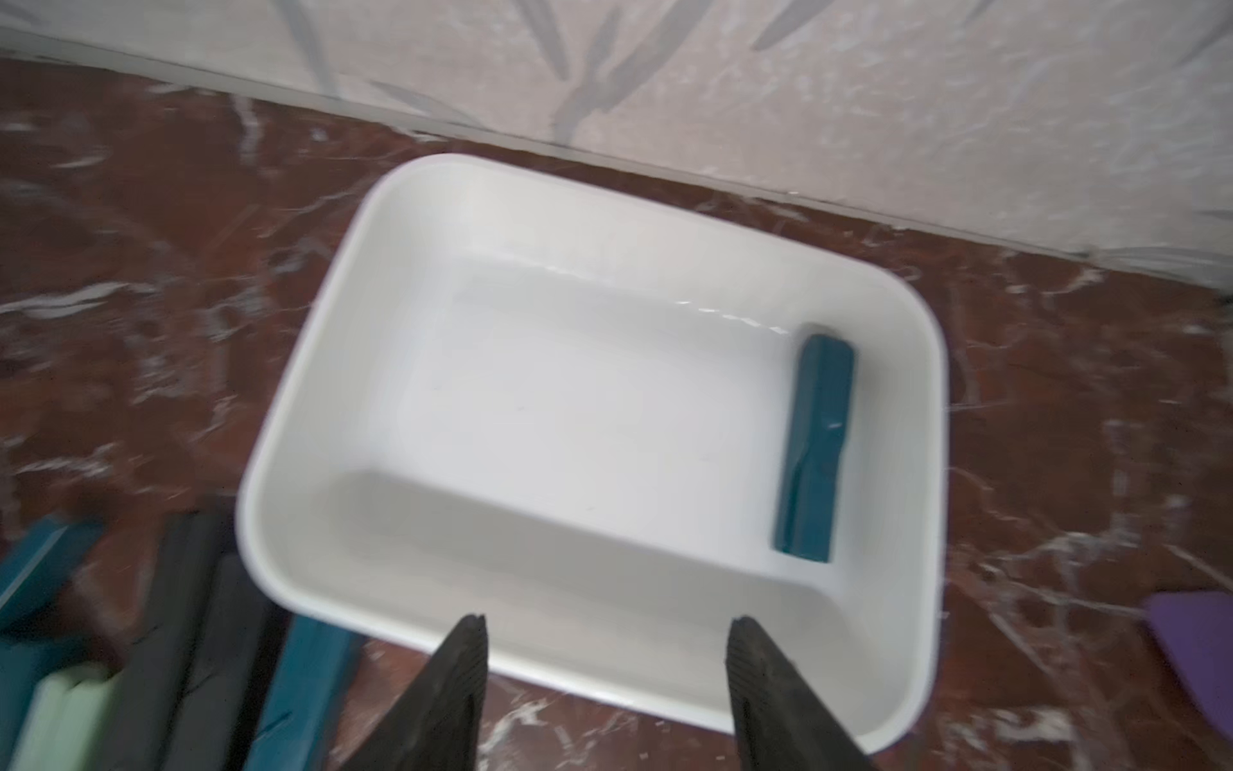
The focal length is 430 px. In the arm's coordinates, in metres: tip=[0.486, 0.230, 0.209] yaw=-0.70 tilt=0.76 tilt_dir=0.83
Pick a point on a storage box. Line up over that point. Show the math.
Storage box: at (566, 399)
Where the gripper would land: (592, 566)
Error right in the image ≈ -0.020 m
Error up in the image ≈ 0.103 m
Image right, in the arm's axes = (cos(yaw), sin(yaw)) = (cos(-0.70), sin(-0.70)) = (0.765, -0.644)
Image up, in the arm's axes = (-sin(yaw), cos(yaw)) = (0.644, 0.765)
Move = error right × image right + error up × image up = -0.020 × (0.765, -0.644) + 0.103 × (0.644, 0.765) = (0.051, 0.092) m
Goal = tip + move = (0.486, 0.230) + (0.051, 0.092) = (0.537, 0.322) m
Length of the move = √(0.051² + 0.092²) = 0.105 m
Lined up before moving (within 0.02 m)? 0.105 ≥ 0.02, so no
